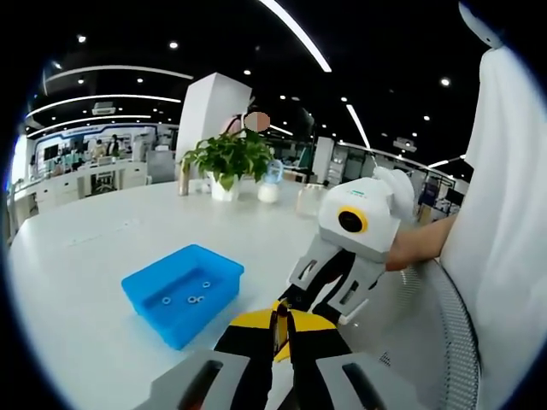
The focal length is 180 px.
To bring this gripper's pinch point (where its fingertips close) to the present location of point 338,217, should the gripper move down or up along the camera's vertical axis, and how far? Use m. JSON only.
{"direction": "up", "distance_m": 0.063}

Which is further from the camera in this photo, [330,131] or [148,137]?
[330,131]

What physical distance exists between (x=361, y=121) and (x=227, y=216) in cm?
493.0

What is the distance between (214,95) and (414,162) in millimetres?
5645

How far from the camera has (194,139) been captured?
8.368 ft

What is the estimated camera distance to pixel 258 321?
88 mm

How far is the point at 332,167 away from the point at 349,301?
5.919 m

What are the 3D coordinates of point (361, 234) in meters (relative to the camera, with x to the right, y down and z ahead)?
(0.067, 0.010, 0.145)

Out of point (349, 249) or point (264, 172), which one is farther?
point (264, 172)

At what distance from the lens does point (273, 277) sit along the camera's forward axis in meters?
0.348

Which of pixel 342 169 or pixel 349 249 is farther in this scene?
pixel 342 169

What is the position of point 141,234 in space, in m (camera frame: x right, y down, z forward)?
(-0.390, 0.033, 0.377)

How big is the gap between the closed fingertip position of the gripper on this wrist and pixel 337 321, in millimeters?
55

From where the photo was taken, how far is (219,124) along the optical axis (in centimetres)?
262.4

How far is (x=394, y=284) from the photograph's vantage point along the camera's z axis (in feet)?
0.814

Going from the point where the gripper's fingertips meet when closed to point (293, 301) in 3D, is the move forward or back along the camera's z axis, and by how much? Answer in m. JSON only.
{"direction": "forward", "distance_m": 0.039}

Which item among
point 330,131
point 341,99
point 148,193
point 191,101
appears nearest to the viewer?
point 148,193

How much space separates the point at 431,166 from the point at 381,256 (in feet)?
20.704

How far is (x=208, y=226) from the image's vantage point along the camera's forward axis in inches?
19.83

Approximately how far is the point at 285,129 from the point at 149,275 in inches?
224.82

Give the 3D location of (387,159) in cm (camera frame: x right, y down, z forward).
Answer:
(323.4, -198.5, 474.1)

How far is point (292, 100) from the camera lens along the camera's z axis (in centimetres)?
356.4

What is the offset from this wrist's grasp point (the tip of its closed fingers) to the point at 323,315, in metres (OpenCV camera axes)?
(0.030, 0.022, 0.023)

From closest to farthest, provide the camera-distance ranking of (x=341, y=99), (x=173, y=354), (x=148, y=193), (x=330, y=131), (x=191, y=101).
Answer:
(x=173, y=354)
(x=148, y=193)
(x=191, y=101)
(x=341, y=99)
(x=330, y=131)

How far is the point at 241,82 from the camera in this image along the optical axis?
262.2 cm

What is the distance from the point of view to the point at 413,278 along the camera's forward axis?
8.30 inches

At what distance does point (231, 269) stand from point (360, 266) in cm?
20.6
